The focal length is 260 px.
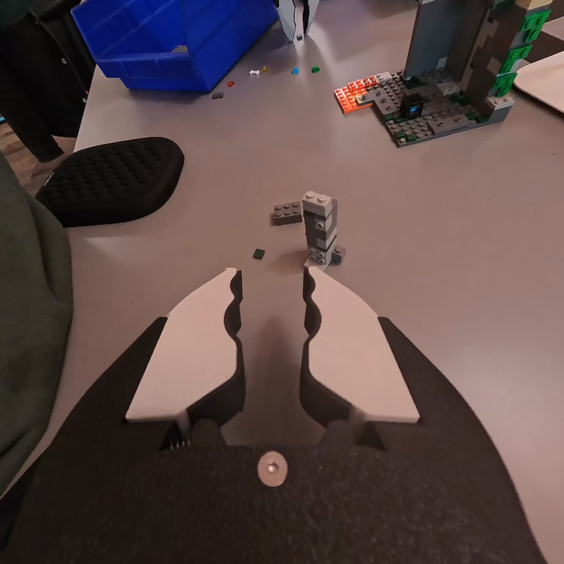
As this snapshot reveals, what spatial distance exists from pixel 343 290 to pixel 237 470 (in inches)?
3.05

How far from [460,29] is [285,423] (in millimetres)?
387

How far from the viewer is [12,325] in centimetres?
18.4

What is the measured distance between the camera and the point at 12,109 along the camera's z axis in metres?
0.899

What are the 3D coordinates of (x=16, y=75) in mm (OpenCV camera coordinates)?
(-941, -730, 896)

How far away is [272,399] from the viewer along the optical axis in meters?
0.166

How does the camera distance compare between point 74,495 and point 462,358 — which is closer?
point 74,495

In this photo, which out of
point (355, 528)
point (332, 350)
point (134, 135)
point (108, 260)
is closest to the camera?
point (355, 528)

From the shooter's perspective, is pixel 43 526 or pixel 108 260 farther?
pixel 108 260

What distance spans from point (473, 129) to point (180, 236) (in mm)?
299

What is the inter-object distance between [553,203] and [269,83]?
0.353m

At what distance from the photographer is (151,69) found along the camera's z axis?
14.73 inches

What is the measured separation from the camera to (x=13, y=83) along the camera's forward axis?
886 mm

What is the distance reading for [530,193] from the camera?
210 millimetres

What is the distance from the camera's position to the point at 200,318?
92 mm

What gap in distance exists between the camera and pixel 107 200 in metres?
0.271

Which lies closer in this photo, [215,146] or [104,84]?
[215,146]

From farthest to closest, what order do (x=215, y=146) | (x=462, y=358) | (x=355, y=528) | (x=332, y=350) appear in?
(x=215, y=146), (x=462, y=358), (x=332, y=350), (x=355, y=528)

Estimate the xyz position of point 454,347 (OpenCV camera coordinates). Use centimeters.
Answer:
(10.7, 4.1, 16.5)

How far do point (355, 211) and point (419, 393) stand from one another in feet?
0.620

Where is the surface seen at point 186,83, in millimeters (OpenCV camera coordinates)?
(-141, -289, 379)

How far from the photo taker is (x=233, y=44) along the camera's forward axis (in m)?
0.394

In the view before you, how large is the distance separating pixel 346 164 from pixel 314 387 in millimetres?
247
